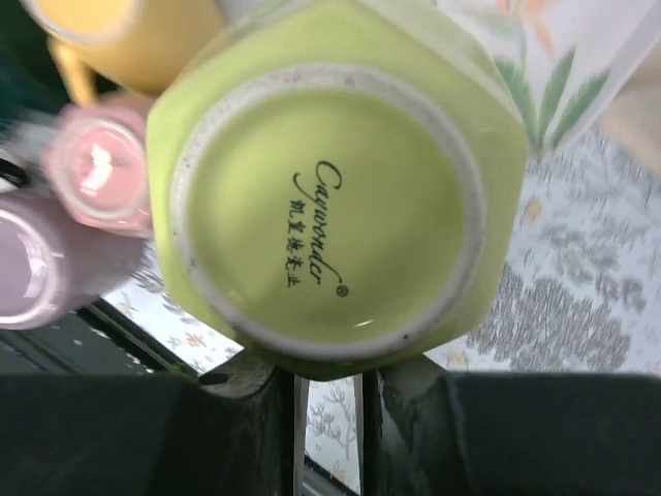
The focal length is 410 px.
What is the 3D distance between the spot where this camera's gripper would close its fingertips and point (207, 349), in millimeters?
221

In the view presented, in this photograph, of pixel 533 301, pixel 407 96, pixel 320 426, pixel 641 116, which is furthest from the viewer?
pixel 320 426

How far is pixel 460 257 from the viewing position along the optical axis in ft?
0.259

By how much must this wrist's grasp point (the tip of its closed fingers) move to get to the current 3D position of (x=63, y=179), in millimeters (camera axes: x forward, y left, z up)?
(45, 130, 55)

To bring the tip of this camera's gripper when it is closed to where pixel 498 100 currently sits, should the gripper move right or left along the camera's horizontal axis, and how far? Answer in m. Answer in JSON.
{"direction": "right", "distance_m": 0.032}

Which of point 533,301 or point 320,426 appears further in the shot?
point 320,426

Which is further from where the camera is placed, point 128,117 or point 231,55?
point 128,117

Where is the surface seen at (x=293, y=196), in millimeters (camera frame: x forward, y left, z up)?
(76, 8, 10)

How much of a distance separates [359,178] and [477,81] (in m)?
0.028

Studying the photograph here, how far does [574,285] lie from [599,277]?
0.019m

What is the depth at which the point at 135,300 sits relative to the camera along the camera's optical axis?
1.069 feet

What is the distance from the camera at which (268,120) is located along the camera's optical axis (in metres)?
0.072

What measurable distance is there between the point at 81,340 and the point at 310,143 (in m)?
0.347

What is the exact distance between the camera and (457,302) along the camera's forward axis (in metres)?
0.081

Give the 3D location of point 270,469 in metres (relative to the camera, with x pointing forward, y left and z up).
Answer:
(0.063, 0.010, -0.034)

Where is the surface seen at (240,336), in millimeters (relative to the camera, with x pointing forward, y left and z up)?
(83, 19, -17)

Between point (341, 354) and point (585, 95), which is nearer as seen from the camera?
point (341, 354)

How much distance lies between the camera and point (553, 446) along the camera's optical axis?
30 millimetres

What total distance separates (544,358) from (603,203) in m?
0.129

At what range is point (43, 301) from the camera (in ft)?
0.768

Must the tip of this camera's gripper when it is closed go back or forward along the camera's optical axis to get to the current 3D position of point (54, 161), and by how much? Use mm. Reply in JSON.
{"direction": "forward", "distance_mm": 43}

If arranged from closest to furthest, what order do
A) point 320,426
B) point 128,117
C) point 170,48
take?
point 128,117, point 170,48, point 320,426

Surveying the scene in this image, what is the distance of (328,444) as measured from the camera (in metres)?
0.351

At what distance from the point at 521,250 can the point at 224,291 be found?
0.279m

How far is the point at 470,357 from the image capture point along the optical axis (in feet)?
1.075

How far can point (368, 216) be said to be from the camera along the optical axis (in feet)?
0.251
